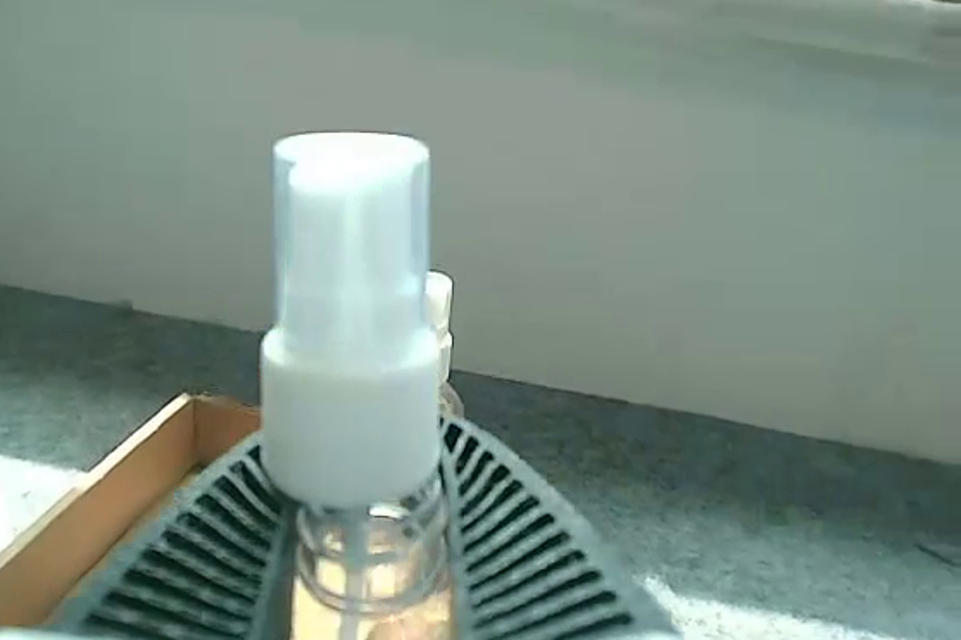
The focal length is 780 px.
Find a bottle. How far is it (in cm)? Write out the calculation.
Location: (349, 356)
Edge pixels: (262, 410), (436, 403)
Size in pixels = sqrt((436 - 262)**2 + (410 - 403)**2) = 174 px
True size ~ 2.0 cm
Depth = focal length * true size / size in pixels = 780 * 2.0 / 174 = 9.0 cm
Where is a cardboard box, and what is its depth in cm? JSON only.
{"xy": [19, 589], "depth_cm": 27.5}
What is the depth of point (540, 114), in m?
0.446
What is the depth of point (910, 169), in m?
0.426
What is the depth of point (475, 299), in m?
0.495
